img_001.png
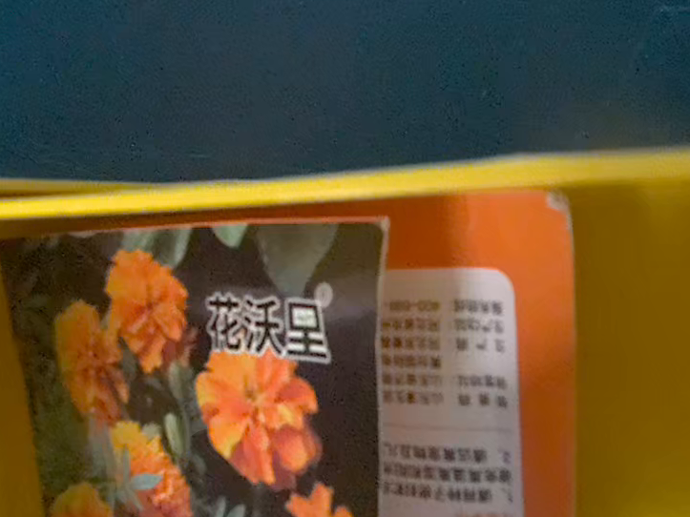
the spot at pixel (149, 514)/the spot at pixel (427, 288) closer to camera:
the spot at pixel (427, 288)
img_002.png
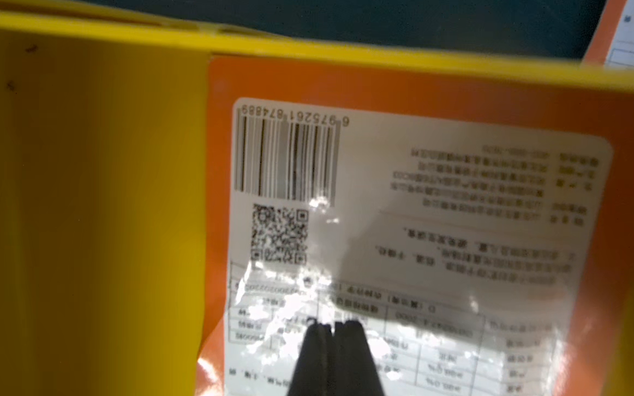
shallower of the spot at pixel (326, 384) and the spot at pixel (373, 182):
the spot at pixel (326, 384)
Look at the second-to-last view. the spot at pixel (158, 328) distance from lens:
142 mm
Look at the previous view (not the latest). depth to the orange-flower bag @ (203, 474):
140 mm
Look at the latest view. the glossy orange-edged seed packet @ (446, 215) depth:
98 mm
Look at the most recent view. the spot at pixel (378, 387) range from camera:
77 mm
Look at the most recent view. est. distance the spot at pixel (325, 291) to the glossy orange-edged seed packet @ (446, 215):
39 mm
